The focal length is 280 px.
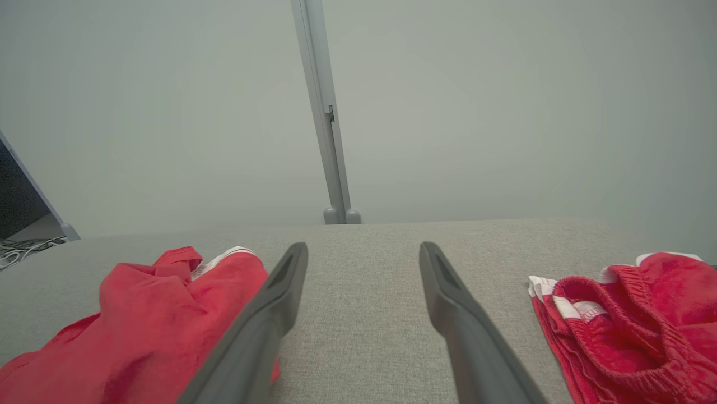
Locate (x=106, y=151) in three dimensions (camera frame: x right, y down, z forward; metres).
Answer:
(-0.718, -0.210, 0.767)

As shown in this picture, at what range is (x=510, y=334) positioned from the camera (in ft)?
0.764

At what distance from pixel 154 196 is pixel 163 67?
38.2 cm

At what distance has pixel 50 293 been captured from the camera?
36.0cm

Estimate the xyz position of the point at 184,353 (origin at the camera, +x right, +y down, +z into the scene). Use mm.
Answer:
(-109, 81, 171)

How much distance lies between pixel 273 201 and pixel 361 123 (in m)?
0.338

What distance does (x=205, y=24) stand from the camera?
575 mm

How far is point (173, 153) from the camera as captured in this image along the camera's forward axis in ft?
2.448

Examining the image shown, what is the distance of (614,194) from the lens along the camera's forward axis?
24.56 inches

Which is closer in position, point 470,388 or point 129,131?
point 470,388

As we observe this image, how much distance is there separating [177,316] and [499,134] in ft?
2.123

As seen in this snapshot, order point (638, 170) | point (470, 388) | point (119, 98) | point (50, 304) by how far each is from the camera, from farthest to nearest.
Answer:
point (119, 98)
point (638, 170)
point (50, 304)
point (470, 388)

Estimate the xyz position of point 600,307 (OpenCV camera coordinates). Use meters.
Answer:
(0.192, 0.066, 0.213)

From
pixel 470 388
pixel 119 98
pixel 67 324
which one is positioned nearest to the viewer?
pixel 470 388

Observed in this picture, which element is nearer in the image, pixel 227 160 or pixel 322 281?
pixel 322 281

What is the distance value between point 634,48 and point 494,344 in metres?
0.721

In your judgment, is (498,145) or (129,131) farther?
(129,131)

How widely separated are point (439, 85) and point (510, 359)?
60.6cm

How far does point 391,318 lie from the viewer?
25.8 cm

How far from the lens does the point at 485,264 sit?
0.317 meters

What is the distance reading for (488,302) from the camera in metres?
0.265

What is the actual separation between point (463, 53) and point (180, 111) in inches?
26.32

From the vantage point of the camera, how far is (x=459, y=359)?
0.071 meters
